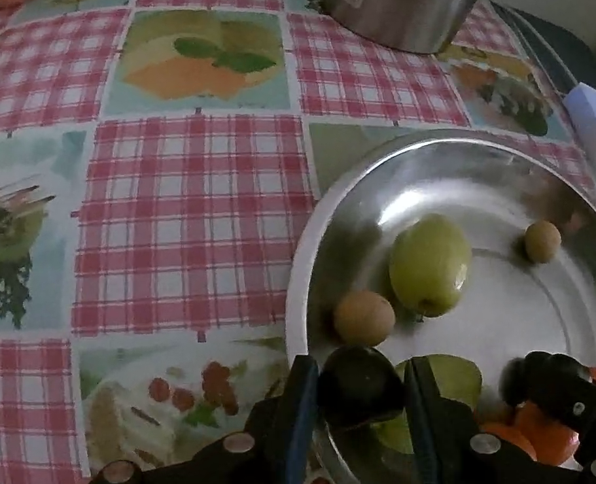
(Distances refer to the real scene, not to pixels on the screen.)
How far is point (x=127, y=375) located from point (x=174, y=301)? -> ~39 mm.
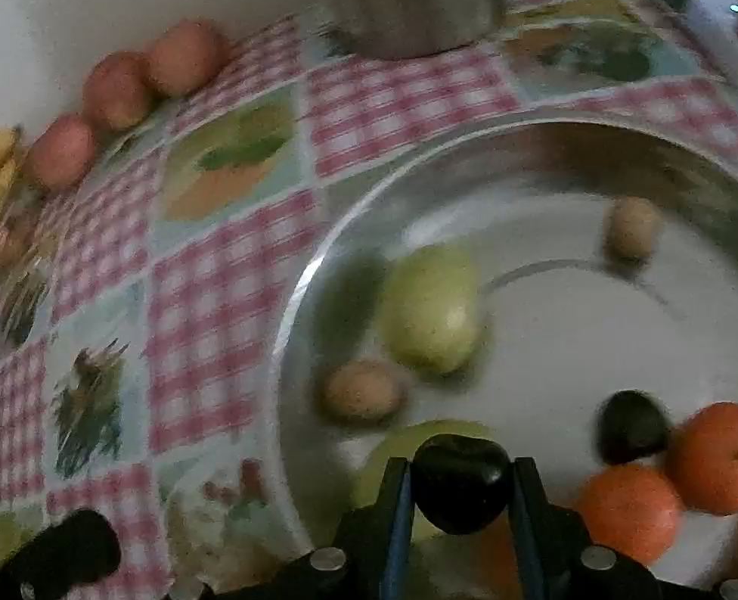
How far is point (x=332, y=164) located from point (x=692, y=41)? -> ~252 mm.
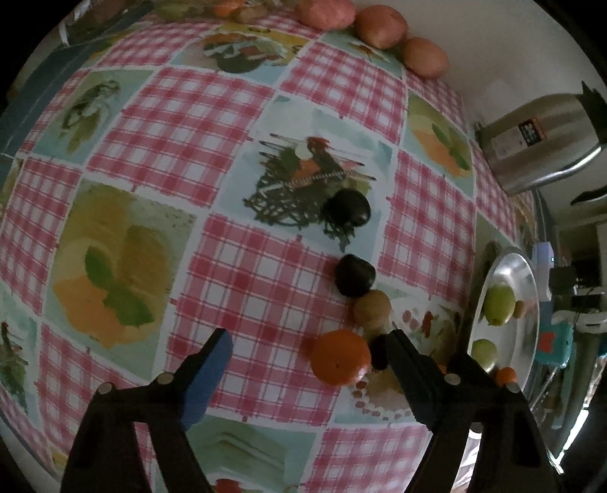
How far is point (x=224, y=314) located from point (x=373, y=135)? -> ~189 mm.
